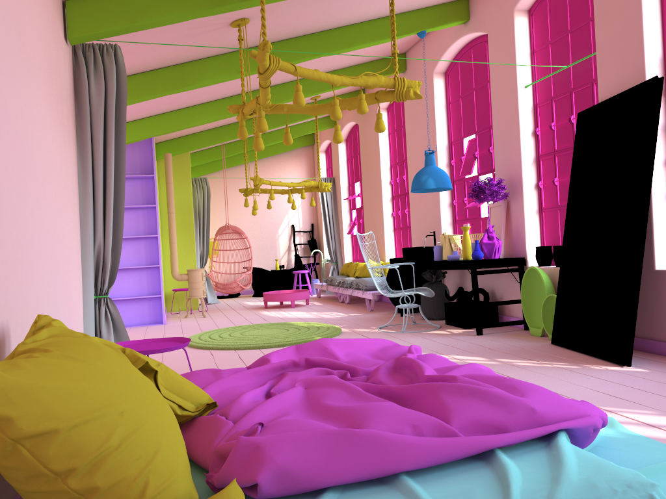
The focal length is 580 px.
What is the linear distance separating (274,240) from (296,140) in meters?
2.67

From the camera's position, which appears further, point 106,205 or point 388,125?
point 388,125

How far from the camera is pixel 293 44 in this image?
6703 mm

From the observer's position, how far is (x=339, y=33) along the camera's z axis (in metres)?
6.86

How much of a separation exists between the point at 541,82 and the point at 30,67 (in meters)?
5.23

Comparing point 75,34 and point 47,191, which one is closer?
point 47,191

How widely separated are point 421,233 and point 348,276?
2.70 metres

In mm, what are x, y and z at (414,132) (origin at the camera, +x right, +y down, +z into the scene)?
(1292, -1964, 9132)

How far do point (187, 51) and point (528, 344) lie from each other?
4.56m

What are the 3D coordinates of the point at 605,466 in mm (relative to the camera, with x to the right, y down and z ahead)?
(940, 727, 1988)

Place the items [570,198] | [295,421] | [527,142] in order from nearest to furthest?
[295,421], [570,198], [527,142]

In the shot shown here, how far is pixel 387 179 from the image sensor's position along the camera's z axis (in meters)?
10.7

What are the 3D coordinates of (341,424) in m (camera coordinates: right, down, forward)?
(0.03, 0.62, 2.12)

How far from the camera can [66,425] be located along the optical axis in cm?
148

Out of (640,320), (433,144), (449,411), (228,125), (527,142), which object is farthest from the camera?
(228,125)

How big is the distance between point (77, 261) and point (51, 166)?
0.95m

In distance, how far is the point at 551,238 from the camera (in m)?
6.38

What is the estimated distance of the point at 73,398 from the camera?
1540 millimetres

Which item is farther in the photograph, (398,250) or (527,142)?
(398,250)

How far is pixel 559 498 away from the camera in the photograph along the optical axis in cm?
180

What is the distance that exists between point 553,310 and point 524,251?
939mm

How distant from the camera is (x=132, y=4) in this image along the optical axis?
4302 millimetres

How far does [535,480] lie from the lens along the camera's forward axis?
1.90 meters
